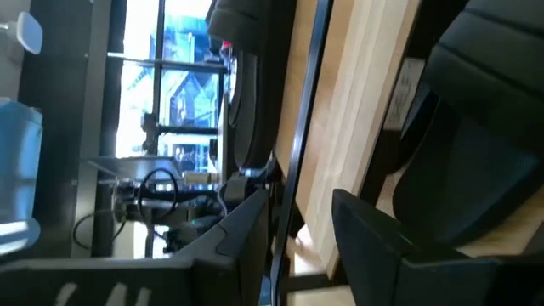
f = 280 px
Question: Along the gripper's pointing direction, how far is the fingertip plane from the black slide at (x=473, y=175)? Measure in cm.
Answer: Approximately 8.6 cm.

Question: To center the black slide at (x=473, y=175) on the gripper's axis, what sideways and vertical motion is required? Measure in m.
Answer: Right: 0.132 m, then down: 0.029 m.

